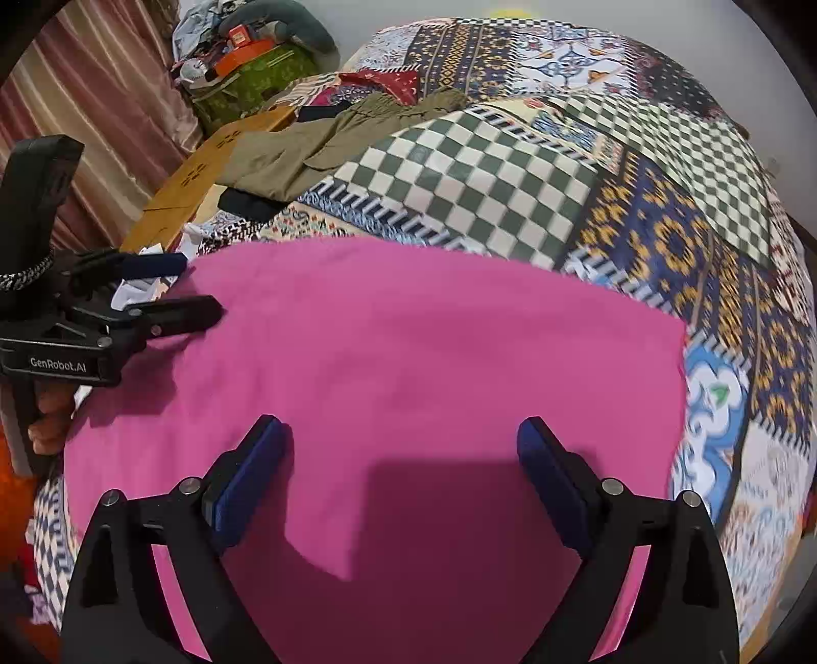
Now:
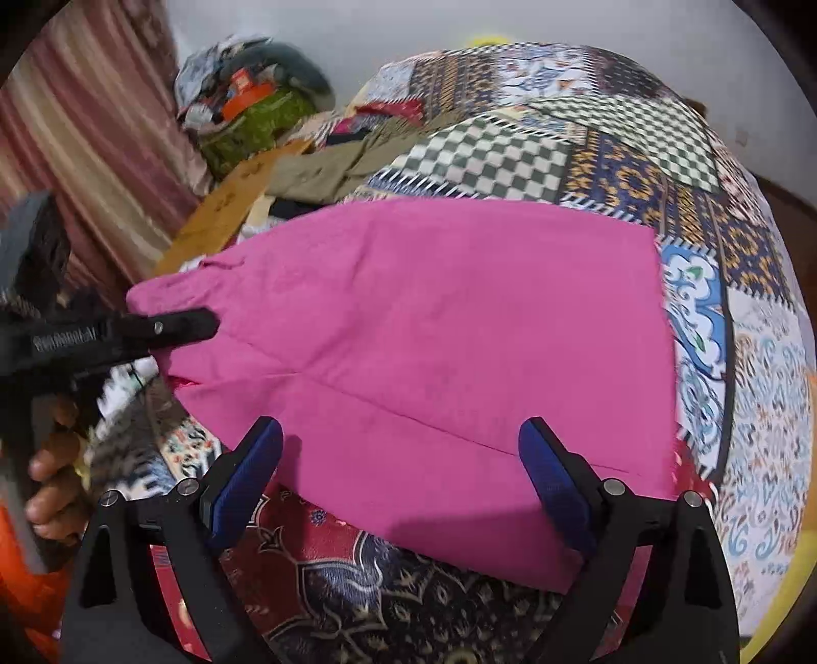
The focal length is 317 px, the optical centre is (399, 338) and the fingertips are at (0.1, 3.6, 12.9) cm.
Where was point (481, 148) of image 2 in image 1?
[464, 161]
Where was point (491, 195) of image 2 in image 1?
[468, 234]
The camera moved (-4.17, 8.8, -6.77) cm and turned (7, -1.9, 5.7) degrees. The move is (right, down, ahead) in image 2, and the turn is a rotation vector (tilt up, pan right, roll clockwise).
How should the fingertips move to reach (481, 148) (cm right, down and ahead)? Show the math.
Same point in image 1: (464, 161)
Lens distortion: too large to triangulate
Depth ≈ 26.1 cm
Right of the camera ≈ 8.0 cm
Down from the camera ≈ -18.5 cm
Offset = (right, down, depth) − fingertips = (8.0, -18.5, 26.1) − (0.1, 3.6, 12.9) = (7.9, -22.1, 13.2) cm
Is that point where the fingertips would close? no
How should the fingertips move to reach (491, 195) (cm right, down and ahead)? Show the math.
Same point in image 1: (468, 234)
Lens distortion: too large to triangulate
Depth ≈ 26.7 cm
Right of the camera ≈ 8.7 cm
Down from the camera ≈ -13.4 cm
Offset = (right, down, depth) − fingertips = (8.7, -13.4, 26.7) − (0.1, 3.6, 12.9) = (8.6, -17.0, 13.8) cm
Is that point where the fingertips would close? no
